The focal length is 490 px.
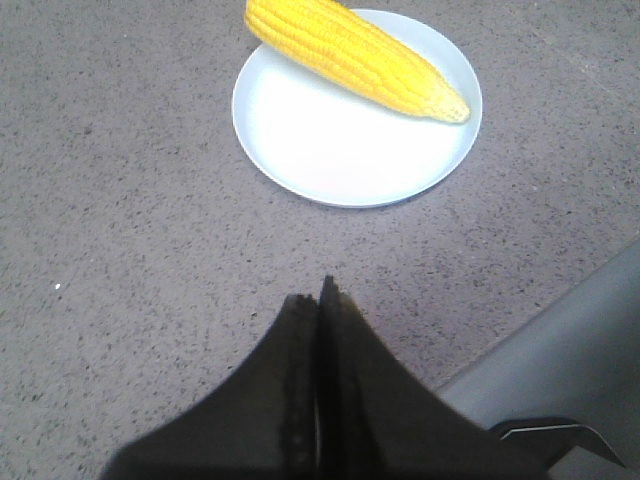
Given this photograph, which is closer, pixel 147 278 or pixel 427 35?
pixel 147 278

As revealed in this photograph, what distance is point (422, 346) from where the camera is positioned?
0.297m

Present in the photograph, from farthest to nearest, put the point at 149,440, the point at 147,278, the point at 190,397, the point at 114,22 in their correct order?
the point at 114,22 → the point at 147,278 → the point at 190,397 → the point at 149,440

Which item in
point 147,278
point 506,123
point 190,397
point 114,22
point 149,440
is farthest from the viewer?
point 114,22

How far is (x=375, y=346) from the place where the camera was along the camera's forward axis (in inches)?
3.62

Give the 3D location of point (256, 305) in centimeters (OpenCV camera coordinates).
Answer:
(-4.1, 5.6, 31.3)

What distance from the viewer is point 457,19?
422 mm

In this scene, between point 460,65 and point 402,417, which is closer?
point 402,417

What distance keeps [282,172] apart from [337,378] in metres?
0.267

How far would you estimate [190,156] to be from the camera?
368 mm

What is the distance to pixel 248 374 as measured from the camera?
3.21 inches

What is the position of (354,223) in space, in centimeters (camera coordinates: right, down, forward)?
(2.3, 0.4, 33.7)

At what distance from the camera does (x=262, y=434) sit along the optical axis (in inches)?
2.48

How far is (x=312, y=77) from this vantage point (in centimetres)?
39.3

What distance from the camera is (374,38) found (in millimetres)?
349

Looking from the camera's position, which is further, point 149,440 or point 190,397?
point 190,397

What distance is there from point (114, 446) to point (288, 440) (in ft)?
0.860

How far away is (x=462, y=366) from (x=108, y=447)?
0.682 feet

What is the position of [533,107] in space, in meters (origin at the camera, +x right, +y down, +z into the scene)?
(0.162, -0.084, 0.376)

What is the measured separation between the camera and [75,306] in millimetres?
317

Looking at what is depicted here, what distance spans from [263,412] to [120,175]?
1.083 ft

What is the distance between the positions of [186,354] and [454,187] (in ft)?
0.690

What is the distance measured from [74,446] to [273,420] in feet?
0.886
